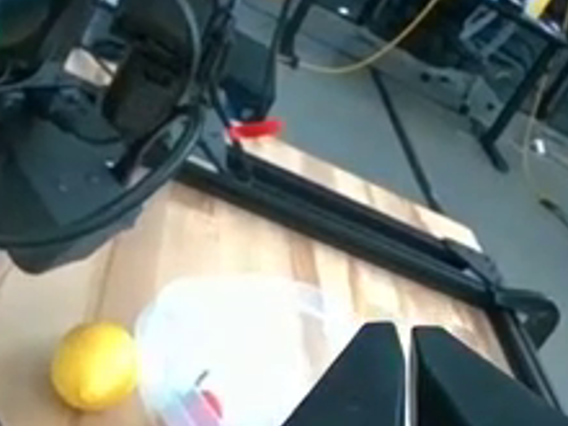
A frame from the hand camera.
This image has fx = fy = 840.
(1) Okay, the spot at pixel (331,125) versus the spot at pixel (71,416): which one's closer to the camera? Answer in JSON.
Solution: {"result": "spot at pixel (71,416)"}
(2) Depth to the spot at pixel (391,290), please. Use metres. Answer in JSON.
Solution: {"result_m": 0.72}
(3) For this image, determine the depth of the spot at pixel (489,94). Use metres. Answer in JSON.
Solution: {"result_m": 4.96}
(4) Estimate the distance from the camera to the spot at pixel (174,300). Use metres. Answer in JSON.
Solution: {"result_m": 0.47}
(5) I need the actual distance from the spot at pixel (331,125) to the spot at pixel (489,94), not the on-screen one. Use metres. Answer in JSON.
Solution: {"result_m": 1.54}
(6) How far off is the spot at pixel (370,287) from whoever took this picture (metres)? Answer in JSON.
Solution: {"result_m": 0.70}
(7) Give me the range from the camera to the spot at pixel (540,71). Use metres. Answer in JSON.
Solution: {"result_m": 4.79}
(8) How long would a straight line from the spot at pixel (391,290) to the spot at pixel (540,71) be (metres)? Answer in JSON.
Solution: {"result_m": 4.40}
